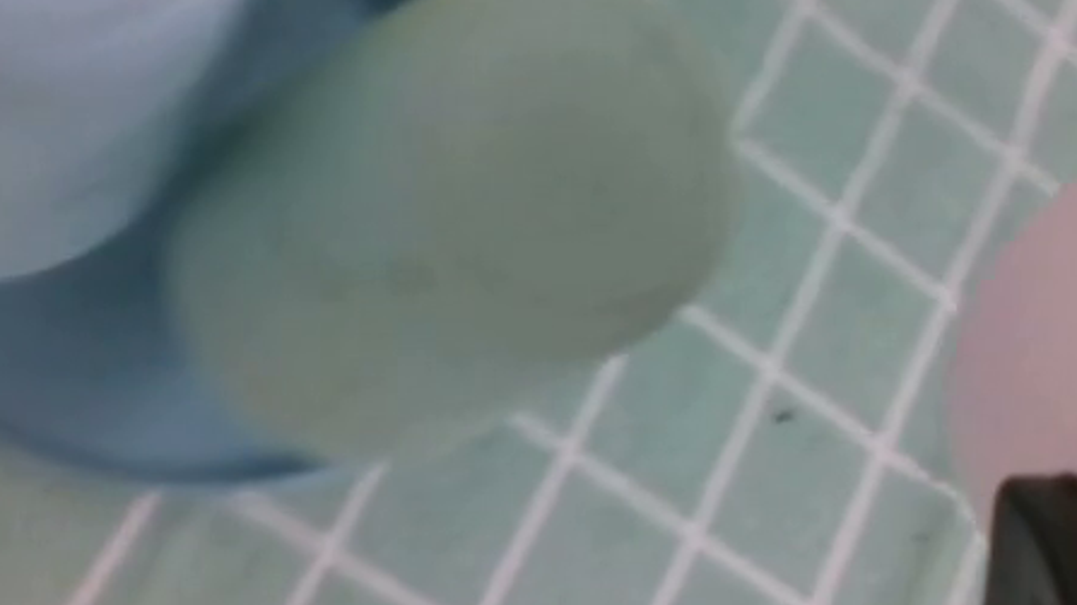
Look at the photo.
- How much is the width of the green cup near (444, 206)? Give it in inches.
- 2.2 inches.
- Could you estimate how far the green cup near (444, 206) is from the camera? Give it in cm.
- 19.3 centimetres.
